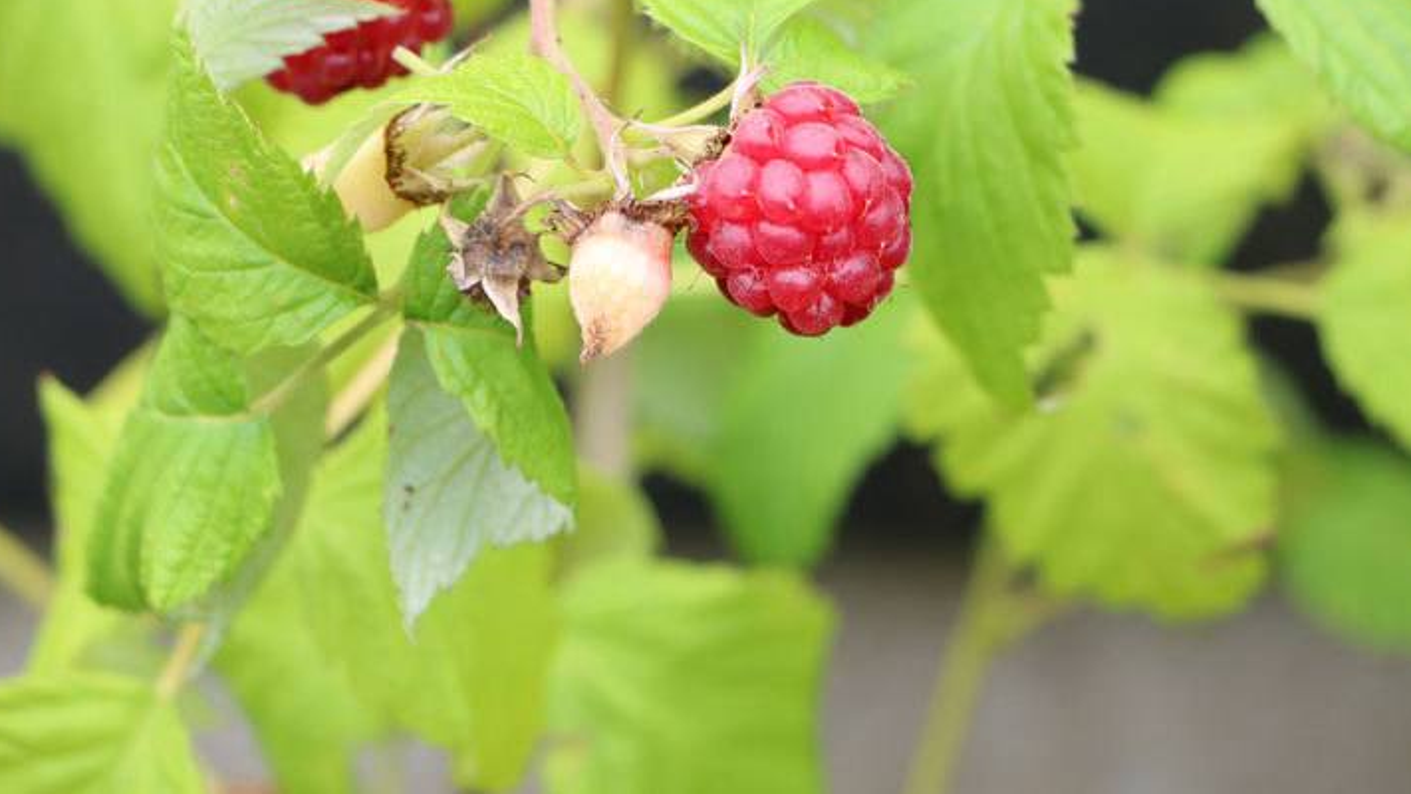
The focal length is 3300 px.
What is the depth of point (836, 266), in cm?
22.3
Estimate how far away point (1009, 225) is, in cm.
26.1
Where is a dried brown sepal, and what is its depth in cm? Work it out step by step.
Location: (499, 257)
Edge pixels: (497, 181), (520, 342)
Apparent span = sqrt((520 - 497)^2 + (342 - 181)^2) = 163 px
Real span: about 1.1 cm
Depth = focal length * real span / apparent span = 3300 * 1.1 / 163 = 22.3 cm
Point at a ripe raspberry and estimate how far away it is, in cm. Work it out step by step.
Location: (802, 211)
Edge pixels: (800, 332), (806, 82)
Apparent span = sqrt((806 - 800)^2 + (332 - 82)^2) = 250 px
Real span: about 1.7 cm
Depth = focal length * real span / apparent span = 3300 * 1.7 / 250 = 22.4 cm
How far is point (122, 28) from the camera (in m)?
0.368
